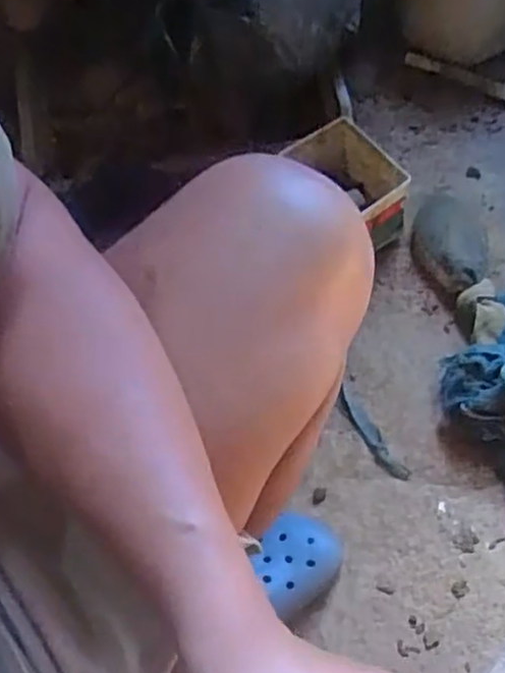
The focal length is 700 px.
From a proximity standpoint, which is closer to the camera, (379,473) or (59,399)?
(59,399)

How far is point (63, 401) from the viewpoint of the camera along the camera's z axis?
0.333 meters

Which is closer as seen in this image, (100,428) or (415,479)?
(100,428)

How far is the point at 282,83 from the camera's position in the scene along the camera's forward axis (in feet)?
2.711

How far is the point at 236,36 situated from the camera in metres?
0.785

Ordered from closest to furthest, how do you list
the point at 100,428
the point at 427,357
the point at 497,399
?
the point at 100,428 → the point at 497,399 → the point at 427,357

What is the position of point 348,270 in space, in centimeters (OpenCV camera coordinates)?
(5.6, -3.4, 40.7)

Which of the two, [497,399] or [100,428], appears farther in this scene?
[497,399]

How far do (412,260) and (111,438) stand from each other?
2.006ft

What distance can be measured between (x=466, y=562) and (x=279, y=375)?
0.415m

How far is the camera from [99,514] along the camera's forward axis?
329 mm

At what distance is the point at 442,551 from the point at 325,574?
0.445 ft

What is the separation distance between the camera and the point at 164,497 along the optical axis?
312mm

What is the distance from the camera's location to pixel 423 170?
0.942 m

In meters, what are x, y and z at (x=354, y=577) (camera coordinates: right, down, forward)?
(0.107, 0.253, 0.697)

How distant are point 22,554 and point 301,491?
39.5 centimetres

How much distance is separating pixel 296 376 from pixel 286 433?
3.5cm

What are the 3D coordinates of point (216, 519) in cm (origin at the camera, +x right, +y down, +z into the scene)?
(-1.6, 8.5, 31.8)

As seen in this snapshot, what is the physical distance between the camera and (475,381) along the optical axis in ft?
2.317

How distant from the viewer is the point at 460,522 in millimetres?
707

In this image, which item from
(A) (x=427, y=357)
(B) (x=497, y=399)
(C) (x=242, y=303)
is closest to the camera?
(C) (x=242, y=303)

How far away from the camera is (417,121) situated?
0.959 metres

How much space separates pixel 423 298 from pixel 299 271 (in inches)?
18.85
